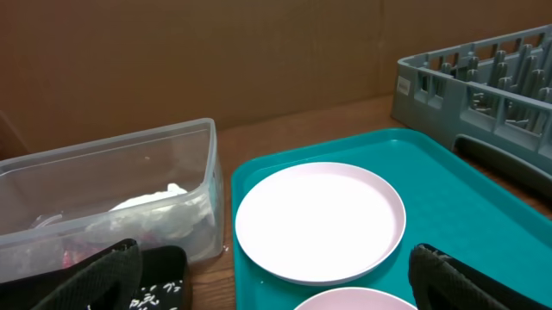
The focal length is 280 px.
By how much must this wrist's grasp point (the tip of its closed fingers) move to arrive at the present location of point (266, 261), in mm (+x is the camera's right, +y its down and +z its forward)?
(-10, 71, 183)

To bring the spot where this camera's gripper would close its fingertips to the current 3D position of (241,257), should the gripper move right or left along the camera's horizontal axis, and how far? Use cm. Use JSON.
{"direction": "left", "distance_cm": 3.5}

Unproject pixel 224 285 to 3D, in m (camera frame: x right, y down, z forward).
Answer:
(-0.052, 0.129, 0.278)

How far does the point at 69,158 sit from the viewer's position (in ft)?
1.300

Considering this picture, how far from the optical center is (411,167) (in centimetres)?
38.7

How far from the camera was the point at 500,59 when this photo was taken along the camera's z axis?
51.1 centimetres

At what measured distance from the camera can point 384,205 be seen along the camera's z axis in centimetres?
32.0

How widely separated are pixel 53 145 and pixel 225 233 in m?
0.521

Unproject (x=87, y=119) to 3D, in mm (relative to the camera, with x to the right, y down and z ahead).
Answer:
(-398, -77, 583)

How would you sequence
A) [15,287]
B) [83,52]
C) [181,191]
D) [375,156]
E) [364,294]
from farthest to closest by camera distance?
[83,52] → [375,156] → [181,191] → [15,287] → [364,294]

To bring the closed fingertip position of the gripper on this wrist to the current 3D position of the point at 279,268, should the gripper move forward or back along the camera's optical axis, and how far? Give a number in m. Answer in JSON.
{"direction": "forward", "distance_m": 0.178}

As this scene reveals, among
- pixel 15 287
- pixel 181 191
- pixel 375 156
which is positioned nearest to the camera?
pixel 15 287

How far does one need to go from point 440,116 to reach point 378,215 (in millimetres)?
210

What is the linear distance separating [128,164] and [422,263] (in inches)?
16.60

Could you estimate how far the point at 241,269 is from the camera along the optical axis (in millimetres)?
276

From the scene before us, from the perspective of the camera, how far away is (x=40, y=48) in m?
0.508

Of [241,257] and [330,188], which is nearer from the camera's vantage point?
[241,257]

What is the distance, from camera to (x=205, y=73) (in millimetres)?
558

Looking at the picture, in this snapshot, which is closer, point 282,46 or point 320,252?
point 320,252

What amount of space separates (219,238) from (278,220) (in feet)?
0.237

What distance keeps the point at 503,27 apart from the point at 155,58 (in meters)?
0.726

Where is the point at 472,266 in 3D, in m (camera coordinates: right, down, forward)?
(0.177, 0.100, 0.251)

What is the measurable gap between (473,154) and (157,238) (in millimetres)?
411

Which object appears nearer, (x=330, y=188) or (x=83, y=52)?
(x=330, y=188)

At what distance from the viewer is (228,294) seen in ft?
0.887

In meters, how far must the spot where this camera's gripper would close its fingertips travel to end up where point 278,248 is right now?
0.214

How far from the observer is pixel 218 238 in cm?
30.1
